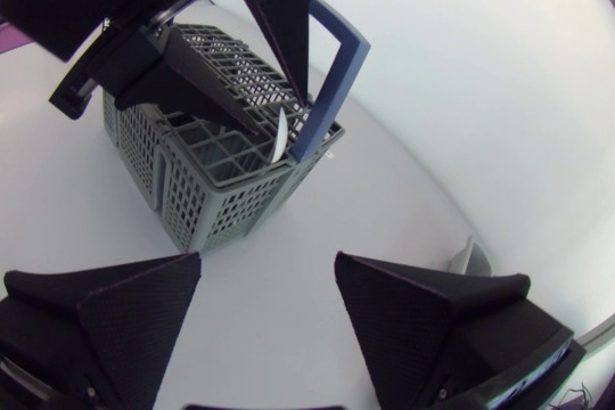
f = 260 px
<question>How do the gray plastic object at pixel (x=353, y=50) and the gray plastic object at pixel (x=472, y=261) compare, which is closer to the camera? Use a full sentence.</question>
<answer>The gray plastic object at pixel (x=353, y=50) and the gray plastic object at pixel (x=472, y=261) differ in depth, and the closer of them is the gray plastic object at pixel (x=353, y=50).</answer>
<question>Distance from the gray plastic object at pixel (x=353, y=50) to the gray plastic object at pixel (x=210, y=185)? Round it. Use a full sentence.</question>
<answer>The actual distance between the gray plastic object at pixel (x=210, y=185) and the gray plastic object at pixel (x=353, y=50) is close to 0.11m.</answer>
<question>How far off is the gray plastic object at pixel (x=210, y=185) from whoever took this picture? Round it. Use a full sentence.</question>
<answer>The gray plastic object at pixel (x=210, y=185) is at a depth of 0.14m.</answer>
